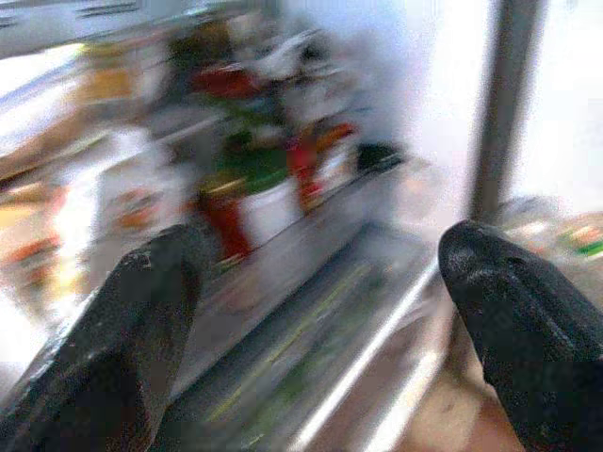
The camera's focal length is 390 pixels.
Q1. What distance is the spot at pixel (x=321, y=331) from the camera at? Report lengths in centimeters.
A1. Its depth is about 46.6 centimeters.

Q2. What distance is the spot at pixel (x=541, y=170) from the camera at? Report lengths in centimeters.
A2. Its depth is about 43.1 centimeters.

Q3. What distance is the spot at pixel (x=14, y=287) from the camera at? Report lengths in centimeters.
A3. Its depth is about 31.0 centimeters.

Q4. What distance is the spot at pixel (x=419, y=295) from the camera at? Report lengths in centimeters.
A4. Its depth is about 50.3 centimeters.

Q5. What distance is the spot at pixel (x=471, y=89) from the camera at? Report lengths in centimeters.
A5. Its depth is about 44.7 centimeters.

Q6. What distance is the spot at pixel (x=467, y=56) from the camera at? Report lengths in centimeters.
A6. Its depth is about 43.4 centimeters.

